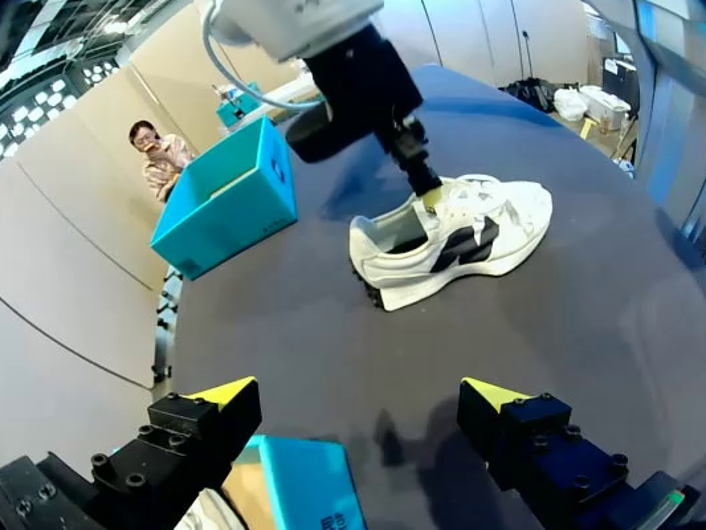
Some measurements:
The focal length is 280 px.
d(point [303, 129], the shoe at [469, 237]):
21.1 cm.
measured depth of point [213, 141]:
238.1 cm.
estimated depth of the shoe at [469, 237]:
29.9 cm.
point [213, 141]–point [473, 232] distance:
286.3 cm.
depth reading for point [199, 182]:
76.0 cm.
